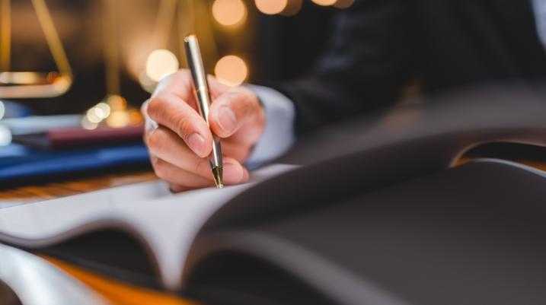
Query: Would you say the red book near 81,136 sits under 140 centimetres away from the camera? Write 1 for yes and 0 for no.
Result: 1
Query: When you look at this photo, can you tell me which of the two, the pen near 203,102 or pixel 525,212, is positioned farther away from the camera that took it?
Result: The pen near 203,102.
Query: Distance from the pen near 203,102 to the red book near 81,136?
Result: 19.6 centimetres.
